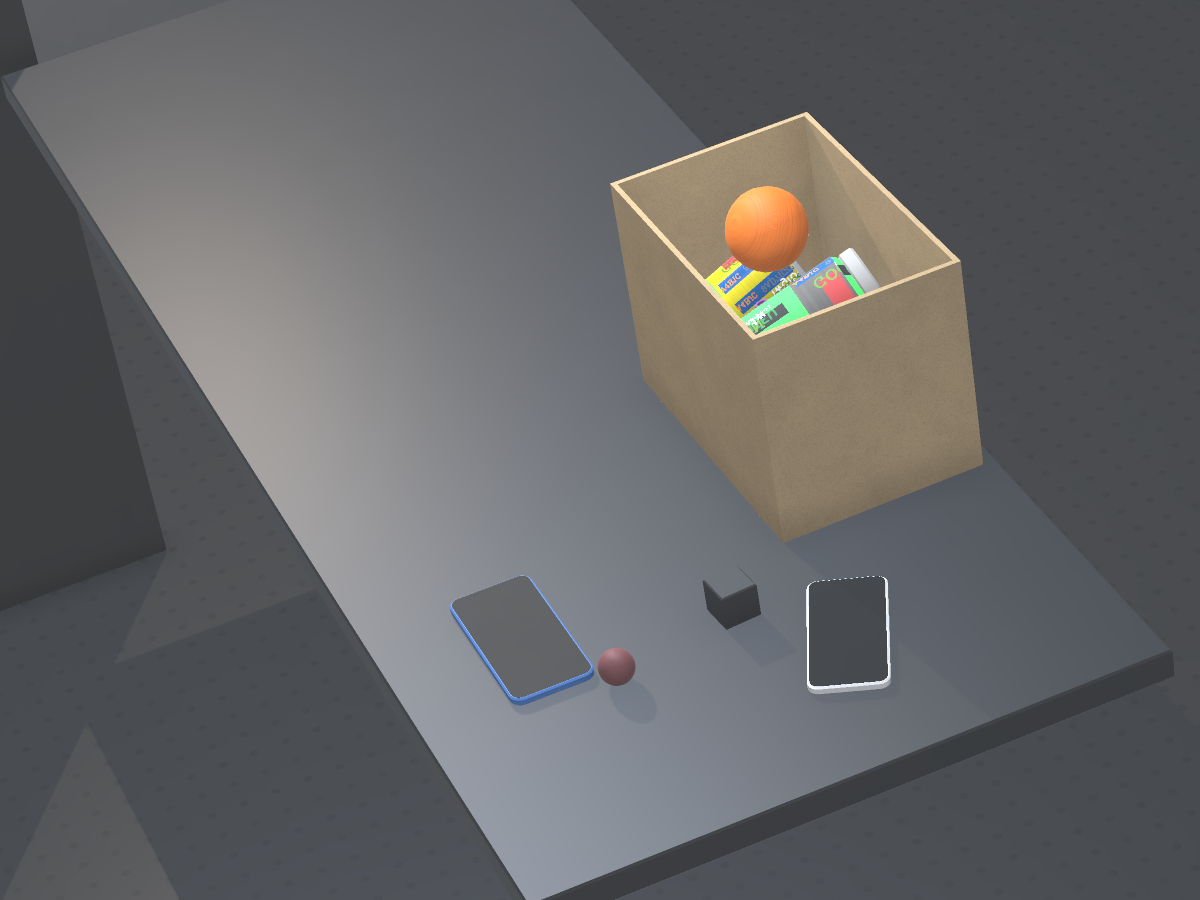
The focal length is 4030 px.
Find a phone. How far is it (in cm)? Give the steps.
Pixel: (848, 635)
Edges: (807, 636), (889, 633)
Size in pixels = √((889 − 807)² + (636 − 633)²) = 82 px
True size ≈ 7.0 cm
Distance from the camera = focal length × true size ÷ size in pixels = 4030 × 7.0 ÷ 82 = 344.0 cm
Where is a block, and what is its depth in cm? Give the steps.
Pixel: (731, 597)
Edges: (707, 608), (756, 586)
Size in pixels = √((756 − 707)² + (608 − 586)²) = 54 px
True size ≈ 4.9 cm
Distance from the camera = focal length × true size ÷ size in pixels = 4030 × 4.9 ÷ 54 = 365.7 cm
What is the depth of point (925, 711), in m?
3.336
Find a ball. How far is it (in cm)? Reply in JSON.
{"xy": [616, 666], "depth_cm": 339.9}
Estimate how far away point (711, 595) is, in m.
3.458
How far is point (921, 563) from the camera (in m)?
3.494
